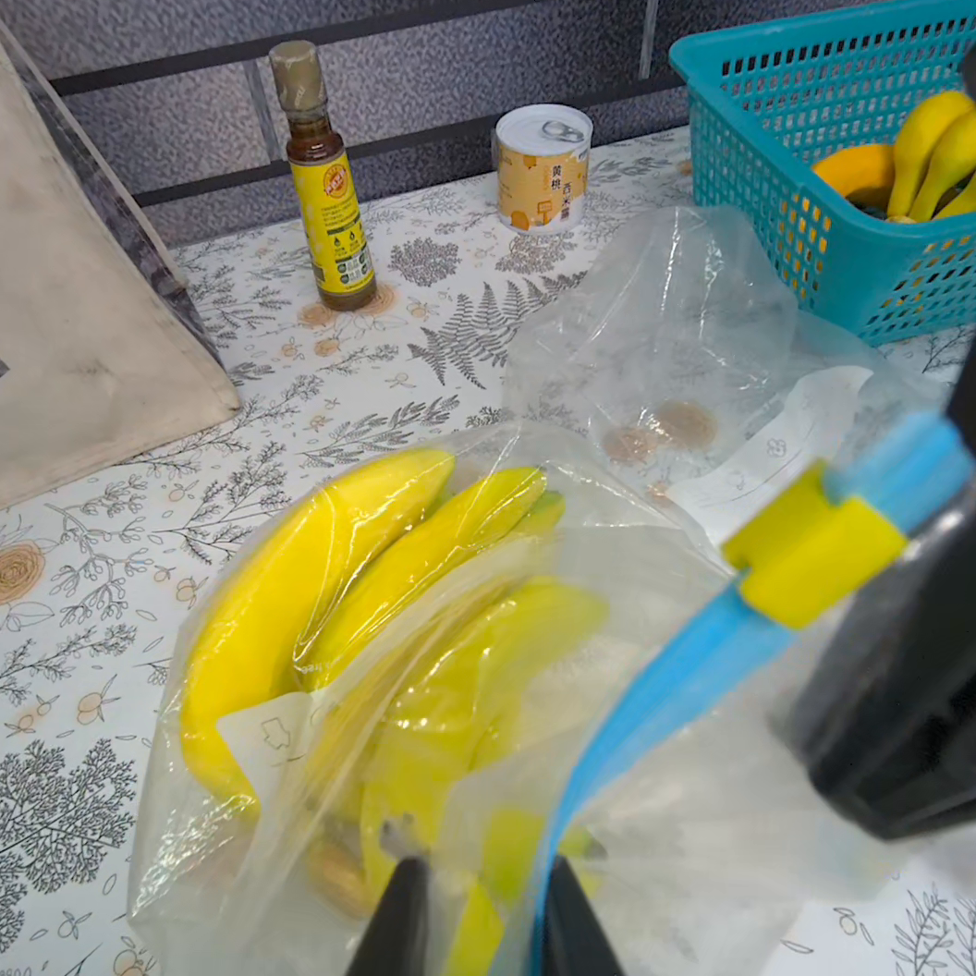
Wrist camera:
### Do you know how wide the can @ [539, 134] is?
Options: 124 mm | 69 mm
69 mm

